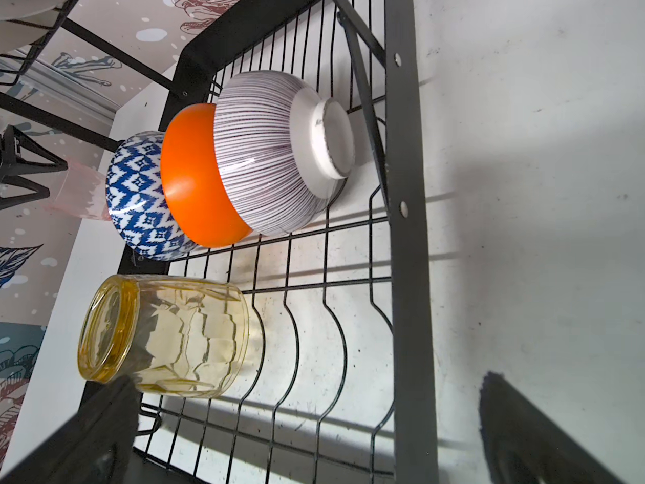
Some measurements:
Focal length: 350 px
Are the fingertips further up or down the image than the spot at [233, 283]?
down
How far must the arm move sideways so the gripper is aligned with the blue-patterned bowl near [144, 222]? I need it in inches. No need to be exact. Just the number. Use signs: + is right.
-5
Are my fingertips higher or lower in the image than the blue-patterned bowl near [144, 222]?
lower
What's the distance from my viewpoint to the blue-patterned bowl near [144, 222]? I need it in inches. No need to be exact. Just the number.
11
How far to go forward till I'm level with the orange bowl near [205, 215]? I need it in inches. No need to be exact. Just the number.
6
